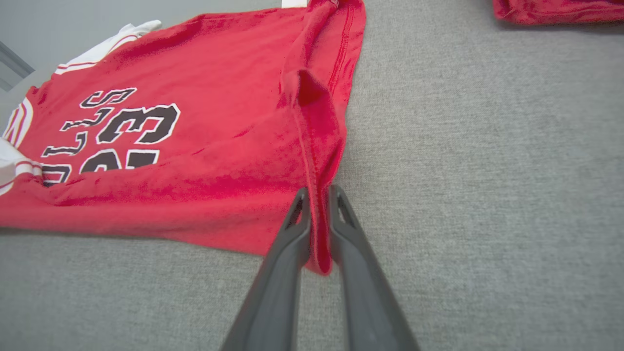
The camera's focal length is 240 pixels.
Input: Please report the distance between the lens and pixel (123, 68).
Output: Roughly 26.9 cm
Input: Any idea how far pixel (546, 223) is from pixel (126, 71)?
Output: Roughly 37.4 cm
Input: How far are pixel (123, 68) and pixel (347, 55) from each other?
Output: Roughly 26.1 cm
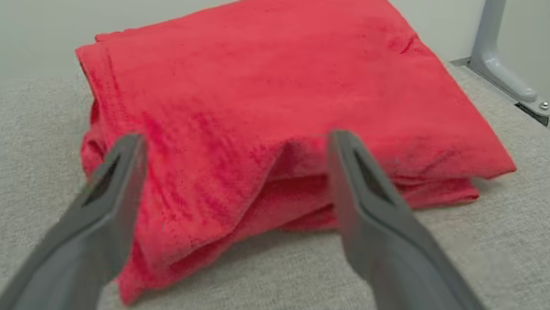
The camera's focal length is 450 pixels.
Input: Please report the distance between the lens and pixel (532, 211).
Output: Roughly 23.5 cm
Input: Any idea how far pixel (532, 211) is from pixel (407, 129)?
Output: Roughly 8.2 cm
Input: How far are pixel (424, 68) and pixel (121, 208) from each other?
Output: Roughly 20.7 cm
